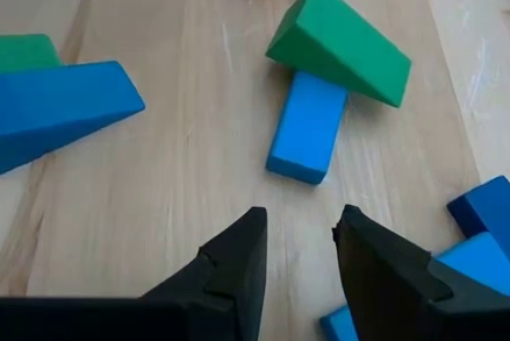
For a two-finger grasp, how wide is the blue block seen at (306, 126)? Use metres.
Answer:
Around 0.024 metres across.
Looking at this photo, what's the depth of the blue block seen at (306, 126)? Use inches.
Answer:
Around 6.2 inches.
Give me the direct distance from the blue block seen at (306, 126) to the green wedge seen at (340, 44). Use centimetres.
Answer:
Around 3.7 centimetres, point to point.
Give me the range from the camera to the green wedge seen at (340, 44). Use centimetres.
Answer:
Estimated at 15.7 centimetres.
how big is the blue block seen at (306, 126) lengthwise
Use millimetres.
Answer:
It's about 46 millimetres long.
